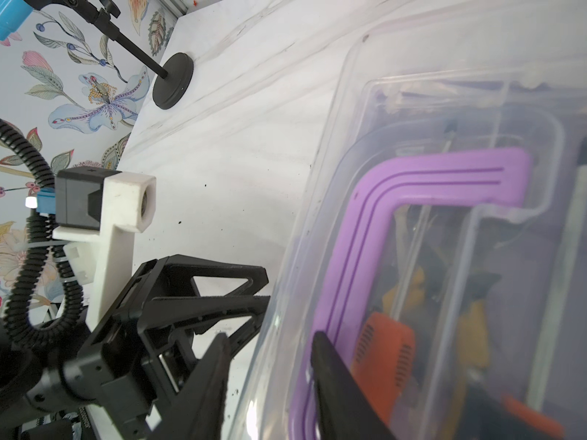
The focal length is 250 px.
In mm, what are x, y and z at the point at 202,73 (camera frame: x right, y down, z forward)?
(-170, -255, 429)

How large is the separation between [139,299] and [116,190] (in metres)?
0.07

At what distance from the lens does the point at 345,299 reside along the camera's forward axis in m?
0.10

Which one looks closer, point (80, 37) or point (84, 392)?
point (84, 392)

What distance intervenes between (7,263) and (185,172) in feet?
1.50

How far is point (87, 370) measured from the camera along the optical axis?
4.77 inches

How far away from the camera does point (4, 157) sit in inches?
16.25

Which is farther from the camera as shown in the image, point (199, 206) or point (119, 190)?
point (199, 206)

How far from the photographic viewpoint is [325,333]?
0.10 m

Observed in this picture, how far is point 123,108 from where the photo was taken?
0.55 m

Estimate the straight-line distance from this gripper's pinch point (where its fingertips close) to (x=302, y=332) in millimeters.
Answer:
17

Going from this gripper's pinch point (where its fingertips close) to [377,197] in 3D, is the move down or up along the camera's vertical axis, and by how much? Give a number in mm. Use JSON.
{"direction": "up", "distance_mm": 55}

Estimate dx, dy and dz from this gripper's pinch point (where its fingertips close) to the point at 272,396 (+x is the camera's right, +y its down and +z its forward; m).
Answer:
(0.002, 0.021, 0.007)

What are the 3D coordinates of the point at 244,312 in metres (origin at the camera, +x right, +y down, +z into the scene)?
(-0.032, 0.055, 0.159)

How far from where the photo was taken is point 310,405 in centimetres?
9.4

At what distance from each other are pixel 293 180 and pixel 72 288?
210 mm

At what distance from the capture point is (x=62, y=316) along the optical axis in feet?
0.49

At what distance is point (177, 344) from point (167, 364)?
1.1 cm

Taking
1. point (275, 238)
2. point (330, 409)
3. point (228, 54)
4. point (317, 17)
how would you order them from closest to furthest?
1. point (330, 409)
2. point (275, 238)
3. point (317, 17)
4. point (228, 54)

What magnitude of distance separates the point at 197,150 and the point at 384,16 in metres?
0.30

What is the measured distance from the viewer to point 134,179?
13.5 cm

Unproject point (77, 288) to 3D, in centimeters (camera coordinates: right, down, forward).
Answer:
(-14.2, 4.2, 14.9)

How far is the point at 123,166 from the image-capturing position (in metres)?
0.50

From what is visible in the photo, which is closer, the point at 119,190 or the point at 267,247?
the point at 119,190

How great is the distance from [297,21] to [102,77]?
46.9 cm

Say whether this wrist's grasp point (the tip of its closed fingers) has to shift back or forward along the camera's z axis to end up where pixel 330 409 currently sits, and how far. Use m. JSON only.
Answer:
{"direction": "back", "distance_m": 0.027}

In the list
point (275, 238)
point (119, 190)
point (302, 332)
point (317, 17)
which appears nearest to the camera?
point (302, 332)
